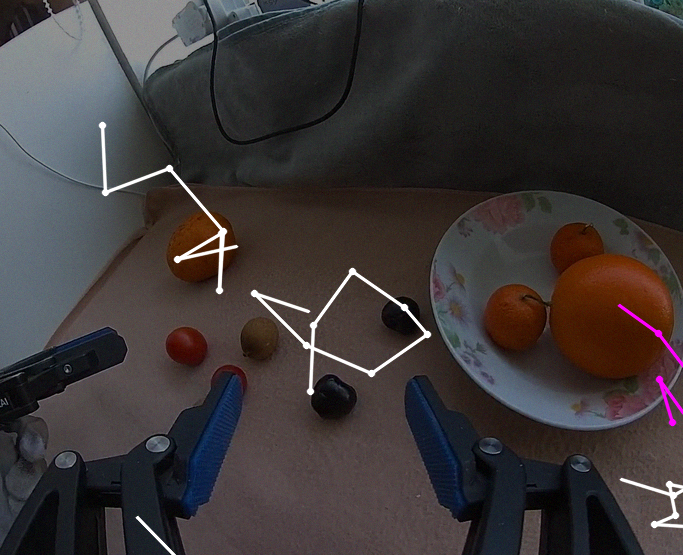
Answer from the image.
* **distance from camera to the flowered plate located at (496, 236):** 21.6 centimetres
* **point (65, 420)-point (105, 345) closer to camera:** point (105, 345)
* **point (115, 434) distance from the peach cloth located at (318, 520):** 18.4 centimetres
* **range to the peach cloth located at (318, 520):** 13.5 centimetres
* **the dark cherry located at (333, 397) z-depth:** 17.0 centimetres
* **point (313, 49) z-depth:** 22.3 centimetres
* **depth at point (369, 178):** 28.7 centimetres
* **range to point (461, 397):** 16.6 centimetres
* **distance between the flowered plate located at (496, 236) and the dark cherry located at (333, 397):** 15.4 centimetres
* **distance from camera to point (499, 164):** 22.6 centimetres
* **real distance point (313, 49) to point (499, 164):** 17.4 centimetres
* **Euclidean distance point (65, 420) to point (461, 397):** 35.0 centimetres
